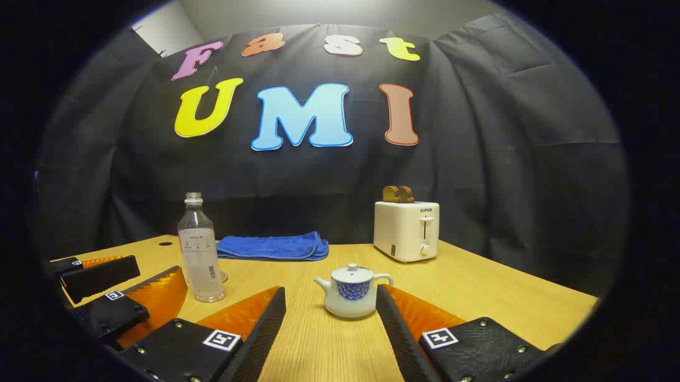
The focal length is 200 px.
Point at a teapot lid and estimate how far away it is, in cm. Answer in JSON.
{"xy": [351, 274], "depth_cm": 24.9}
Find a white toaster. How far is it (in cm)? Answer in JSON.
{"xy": [407, 221], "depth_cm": 44.4}
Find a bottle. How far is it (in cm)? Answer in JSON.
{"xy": [196, 228], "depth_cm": 23.9}
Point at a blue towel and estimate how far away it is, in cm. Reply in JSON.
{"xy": [282, 247], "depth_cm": 54.2}
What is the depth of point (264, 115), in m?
0.632
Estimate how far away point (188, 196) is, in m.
0.247
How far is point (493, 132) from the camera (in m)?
0.522
